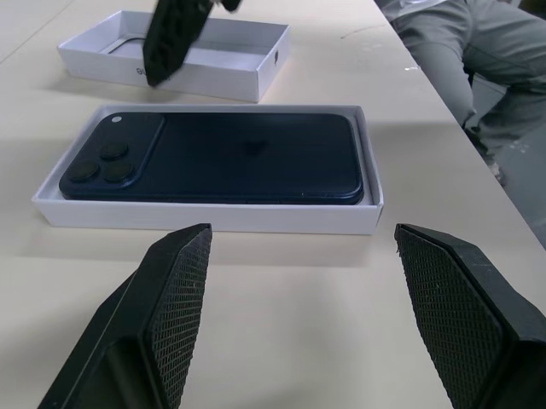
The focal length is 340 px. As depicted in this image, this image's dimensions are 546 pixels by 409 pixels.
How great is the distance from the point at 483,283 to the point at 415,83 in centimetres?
25.6

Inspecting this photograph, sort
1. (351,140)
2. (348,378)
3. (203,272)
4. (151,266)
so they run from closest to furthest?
(151,266)
(203,272)
(348,378)
(351,140)

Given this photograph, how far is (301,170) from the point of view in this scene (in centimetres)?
17.7

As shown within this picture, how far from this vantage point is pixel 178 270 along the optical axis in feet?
0.24

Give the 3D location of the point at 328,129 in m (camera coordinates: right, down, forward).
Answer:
(0.033, -0.046, 0.202)

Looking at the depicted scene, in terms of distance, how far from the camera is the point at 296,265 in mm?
156

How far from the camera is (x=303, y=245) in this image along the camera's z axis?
0.16 m

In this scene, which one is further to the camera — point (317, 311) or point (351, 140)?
point (351, 140)

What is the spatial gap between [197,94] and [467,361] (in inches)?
9.81

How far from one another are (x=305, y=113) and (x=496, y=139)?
102.8 cm

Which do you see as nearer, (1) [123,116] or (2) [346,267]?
(2) [346,267]

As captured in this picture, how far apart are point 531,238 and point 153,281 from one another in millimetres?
185

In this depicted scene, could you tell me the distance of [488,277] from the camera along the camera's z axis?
0.07m

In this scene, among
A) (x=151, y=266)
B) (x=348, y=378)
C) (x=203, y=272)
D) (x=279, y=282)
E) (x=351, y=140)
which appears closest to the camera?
(x=151, y=266)

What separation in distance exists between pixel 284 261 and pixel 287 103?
14.0 centimetres

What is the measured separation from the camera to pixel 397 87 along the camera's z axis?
27.4 cm

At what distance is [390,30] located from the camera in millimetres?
355

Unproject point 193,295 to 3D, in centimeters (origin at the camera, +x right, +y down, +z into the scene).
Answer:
(-2.0, 2.2, 8.2)

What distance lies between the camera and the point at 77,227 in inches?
6.85

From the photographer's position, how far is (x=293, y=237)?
16.7 centimetres

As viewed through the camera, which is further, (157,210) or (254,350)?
(157,210)

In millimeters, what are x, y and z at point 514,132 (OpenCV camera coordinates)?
(705, -216, 971)

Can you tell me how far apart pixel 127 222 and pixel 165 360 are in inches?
4.79
